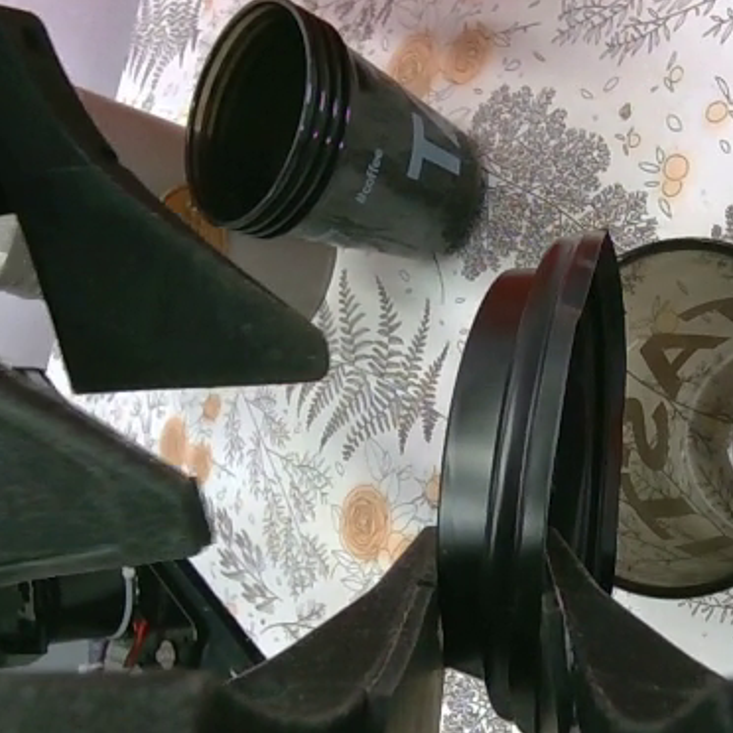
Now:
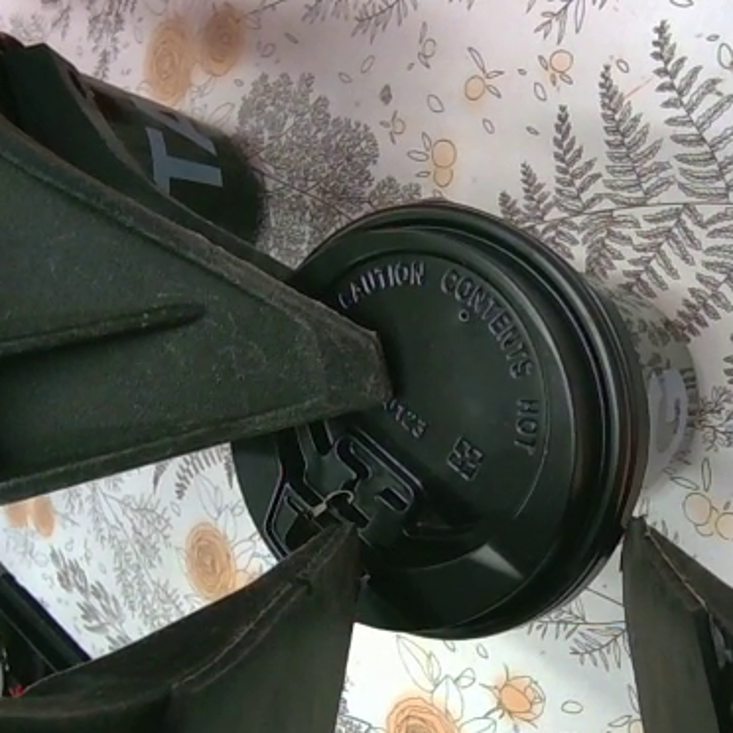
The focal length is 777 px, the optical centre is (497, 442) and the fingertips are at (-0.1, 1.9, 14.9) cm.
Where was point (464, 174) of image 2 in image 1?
[693, 187]
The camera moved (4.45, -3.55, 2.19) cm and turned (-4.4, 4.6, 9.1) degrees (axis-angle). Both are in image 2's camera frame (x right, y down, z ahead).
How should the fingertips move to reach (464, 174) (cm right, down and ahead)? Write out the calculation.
In image 1: (693, 187)
Lens distortion: small
Without the rotation = (693, 187) rotated by (4.4, -4.6, -9.1) degrees = (585, 100)
Parallax in x = 585 - 464 = 121 px
Pixels from centre = 585 - 497 = 88 px
Depth = (focal length * move right - pixels from centre * move ahead) / parallax = (777 * 4.45 - 88 * 2.19) / 121 = (3457.65 - 192.72) / 121 = 3264.93 / 121 = 27.0 cm
Right of the camera = (x - centre x) * depth / focal length = (464 - 497) * 27.0 / 777 = -1.1 cm
Down from the camera = (y - centre y) * depth / focal length = (174 - 442) * 27.0 / 777 = -9.3 cm
From the fingertips = (right, down, depth) - fingertips = (-1.1, -9.3, 27.0) - (-0.1, 1.9, 14.9) = (-1.0, -11.2, 12.1) cm
Between the fingers? no
